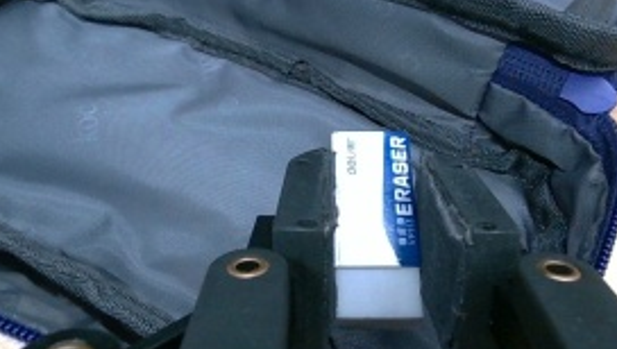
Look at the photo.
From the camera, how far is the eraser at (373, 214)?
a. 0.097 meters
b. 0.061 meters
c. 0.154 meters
a

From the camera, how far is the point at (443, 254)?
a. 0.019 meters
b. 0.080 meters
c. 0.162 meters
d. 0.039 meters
b

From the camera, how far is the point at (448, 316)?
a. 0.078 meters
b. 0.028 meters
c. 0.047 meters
a

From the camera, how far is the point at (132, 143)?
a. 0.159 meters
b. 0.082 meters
a

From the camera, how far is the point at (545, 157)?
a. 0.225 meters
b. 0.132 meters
b

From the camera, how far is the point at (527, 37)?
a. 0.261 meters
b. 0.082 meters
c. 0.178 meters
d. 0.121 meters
d

